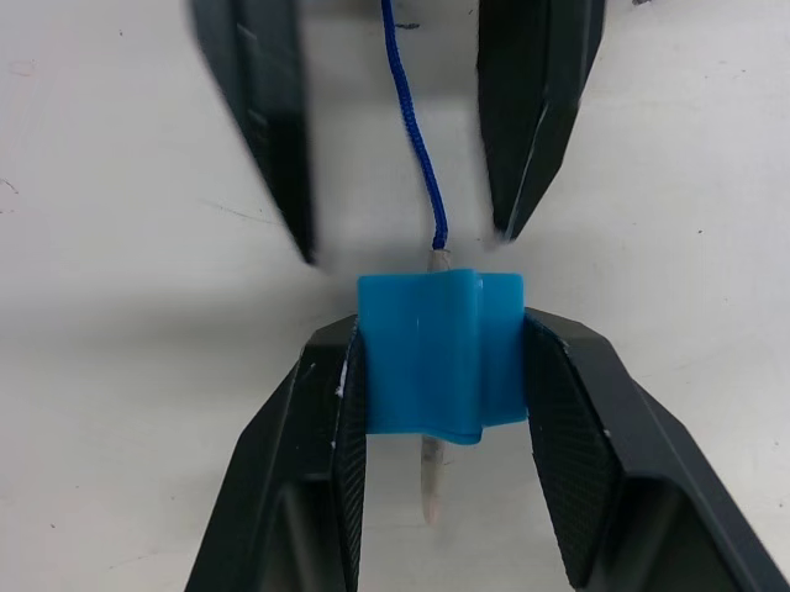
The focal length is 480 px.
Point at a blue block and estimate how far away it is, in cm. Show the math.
Pixel: (440, 332)
Edges: (440, 273), (444, 438)
Apparent size = √((444 − 440)² + (438 − 273)²) = 165 px
Actual size ≈ 2.9 cm
Depth = focal length × actual size / apparent size = 480 × 2.9 / 165 = 8.4 cm
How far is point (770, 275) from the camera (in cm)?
11.7
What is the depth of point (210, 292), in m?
0.10
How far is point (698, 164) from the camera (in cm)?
11.7
